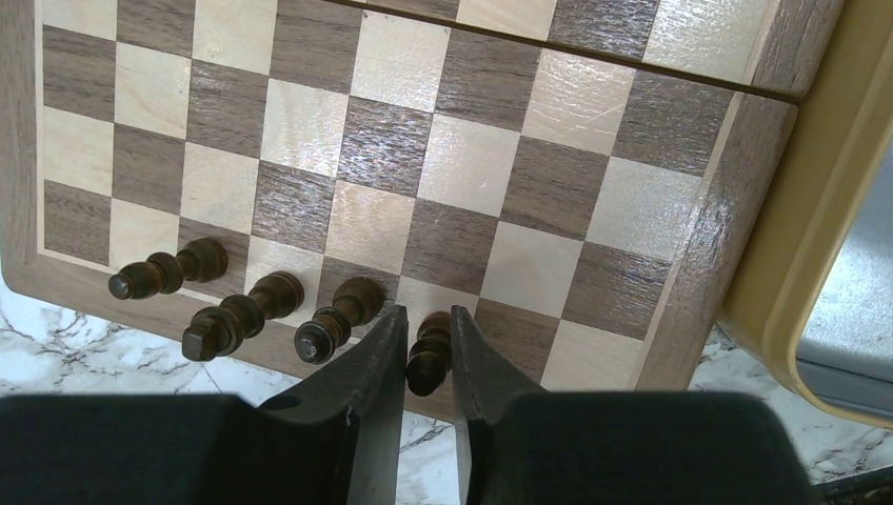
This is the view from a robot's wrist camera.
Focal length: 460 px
TCP to the board located at (510, 176) along tool axis:
4.1cm.
left/right shift for the board located at (510, 176):
Right: 2.8cm.
